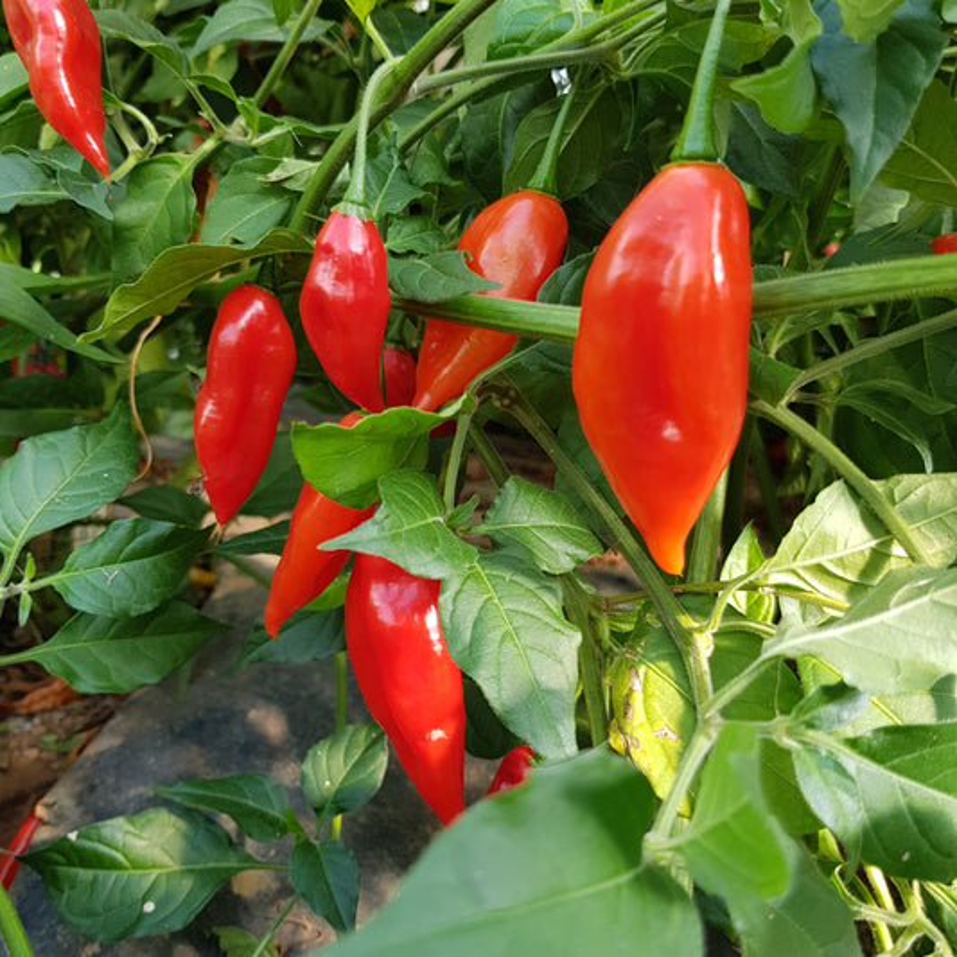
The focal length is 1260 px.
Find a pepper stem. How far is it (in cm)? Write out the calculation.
Position in the image: (553, 149)
Edges: (541, 191), (570, 83)
Apparent size = √((570 − 541)² + (191 − 83)²) = 112 px
Actual size ≈ 2.7 cm
Depth = focal length × actual size ÷ apparent size = 1260 × 2.7 ÷ 112 = 30.4 cm
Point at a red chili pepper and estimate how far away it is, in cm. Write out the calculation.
Position in the image: (668, 351)
Edges: (658, 562), (683, 164)
Apparent size = √((683 − 658)² + (562 − 164)²) = 399 px
Actual size ≈ 7.7 cm
Depth = focal length × actual size ÷ apparent size = 1260 × 7.7 ÷ 399 = 24.3 cm
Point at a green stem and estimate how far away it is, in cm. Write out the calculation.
Position in the image: (623, 543)
Edges: (505, 381), (710, 693)
Apparent size = √((710 − 505)² + (693 − 381)²) = 373 px
Actual size ≈ 8.6 cm
Depth = focal length × actual size ÷ apparent size = 1260 × 8.6 ÷ 373 = 29.1 cm
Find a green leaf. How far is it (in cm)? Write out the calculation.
Position in the image: (139, 871)
Edges: (45, 887), (254, 859)
Apparent size = √((254 − 45)² + (887 − 859)²) = 211 px
Actual size ≈ 5.5 cm
Depth = focal length × actual size ÷ apparent size = 1260 × 5.5 ÷ 211 = 32.8 cm
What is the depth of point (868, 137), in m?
0.233
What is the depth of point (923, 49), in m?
0.233
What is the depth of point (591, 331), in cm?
24.4
